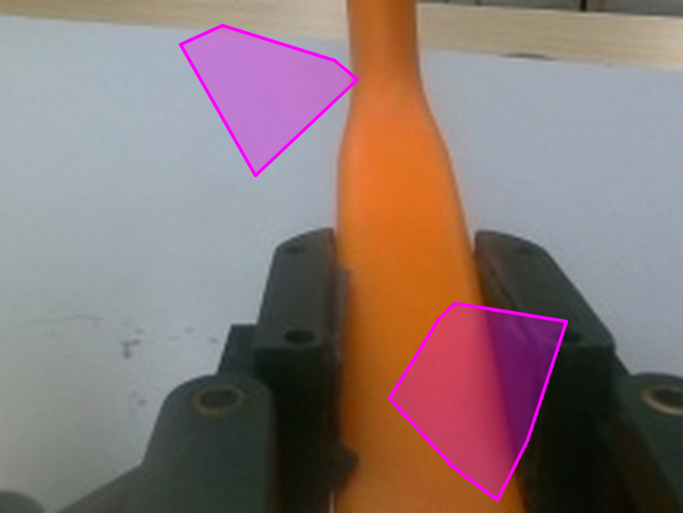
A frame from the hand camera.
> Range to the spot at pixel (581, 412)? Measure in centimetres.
Around 7.7 centimeters.
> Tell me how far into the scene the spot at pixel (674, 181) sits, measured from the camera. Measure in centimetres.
Looks like 26.5 centimeters.
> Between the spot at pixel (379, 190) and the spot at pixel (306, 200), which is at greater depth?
the spot at pixel (306, 200)
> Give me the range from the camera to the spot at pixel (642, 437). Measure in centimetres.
Estimated at 6.4 centimeters.
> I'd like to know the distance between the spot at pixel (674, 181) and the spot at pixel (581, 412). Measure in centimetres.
21.8 centimeters
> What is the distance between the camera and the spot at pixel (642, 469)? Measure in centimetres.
Estimated at 6.3 centimeters.
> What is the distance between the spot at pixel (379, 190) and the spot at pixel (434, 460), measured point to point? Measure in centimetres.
It comes to 5.7 centimeters.
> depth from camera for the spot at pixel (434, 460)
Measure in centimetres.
Around 8.1 centimeters.
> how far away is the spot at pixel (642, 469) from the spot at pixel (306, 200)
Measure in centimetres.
Around 22.9 centimeters, point to point.
